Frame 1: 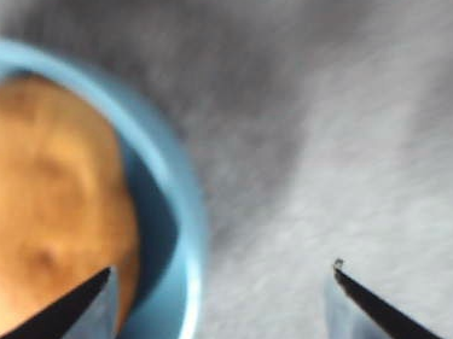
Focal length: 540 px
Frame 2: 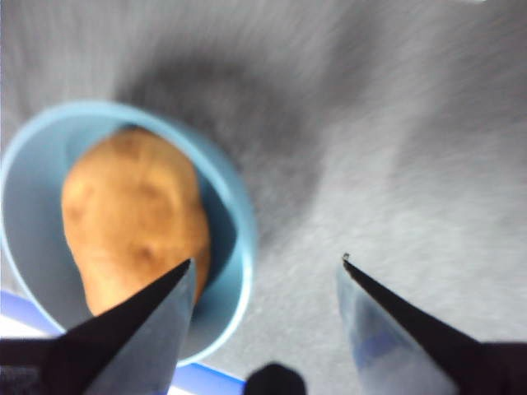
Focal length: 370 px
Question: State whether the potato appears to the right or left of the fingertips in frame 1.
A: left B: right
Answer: A: left

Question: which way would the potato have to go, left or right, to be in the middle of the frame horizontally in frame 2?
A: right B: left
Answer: A: right

